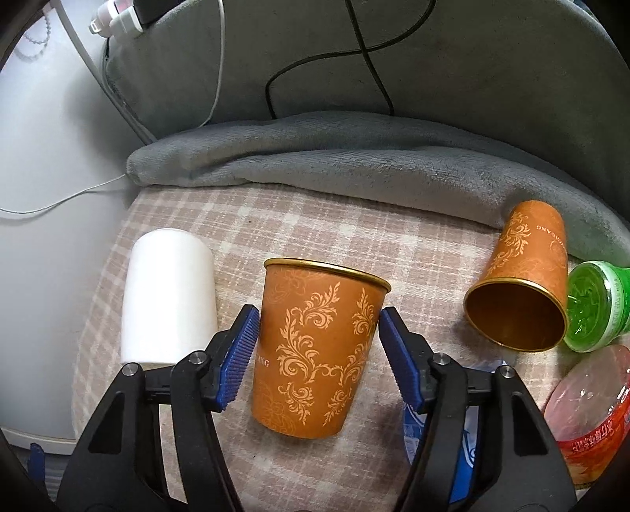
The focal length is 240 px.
[request] Order pixel [219, 297] and pixel [260, 421] by distance to the camera: which is closest?
A. pixel [260, 421] B. pixel [219, 297]
[reply] A.
[request] Order pixel [251, 121] and pixel [432, 391] by distance to the camera: which is closest?
A. pixel [251, 121] B. pixel [432, 391]
[reply] B.
[request] Order pixel [395, 168] and pixel [129, 286] by distance to the camera: which is closest?
A. pixel [395, 168] B. pixel [129, 286]
[reply] B.
[request] Estimate how far from the lens pixel [457, 111] is.
A. 0.137 metres B. 0.070 metres C. 0.268 metres
[reply] A.
